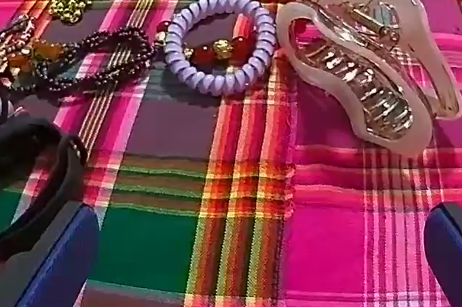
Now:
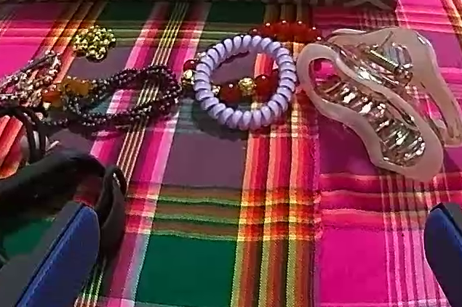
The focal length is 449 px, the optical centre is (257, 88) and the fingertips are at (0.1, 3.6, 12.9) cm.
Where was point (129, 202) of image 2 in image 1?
[88, 172]
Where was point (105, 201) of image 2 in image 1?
[58, 170]
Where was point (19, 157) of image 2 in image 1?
out of view
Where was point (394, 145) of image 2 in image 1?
[380, 116]
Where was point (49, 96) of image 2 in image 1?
[17, 61]
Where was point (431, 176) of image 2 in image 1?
[419, 151]
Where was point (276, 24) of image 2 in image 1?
out of view
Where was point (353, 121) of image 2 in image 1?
[335, 88]
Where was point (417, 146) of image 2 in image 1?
[405, 118]
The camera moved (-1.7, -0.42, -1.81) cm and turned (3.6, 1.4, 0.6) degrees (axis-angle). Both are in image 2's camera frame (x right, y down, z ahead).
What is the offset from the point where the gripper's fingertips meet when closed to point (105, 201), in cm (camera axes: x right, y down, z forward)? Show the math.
Match in image 1: (58, 170)
Lens distortion: too large to triangulate
Estimated depth ≈ 17.0 cm
Right of the camera ≈ -6.2 cm
Down from the camera ≈ 4.6 cm
From the fingertips = (right, down, depth) - fingertips = (-6.2, 4.6, 17.0) - (0.1, 3.6, 12.9) = (-6.3, 1.0, 4.1) cm
Between the fingers? no
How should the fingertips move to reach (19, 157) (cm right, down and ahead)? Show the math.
Match in image 1: out of view, so can't triangulate
Estimated depth ≈ 20.4 cm
Right of the camera ≈ -12.2 cm
Down from the camera ≈ 3.5 cm
From the fingertips = (right, down, depth) - fingertips = (-12.2, 3.5, 20.4) - (0.1, 3.6, 12.9) = (-12.3, -0.1, 7.5) cm
Between the fingers? no
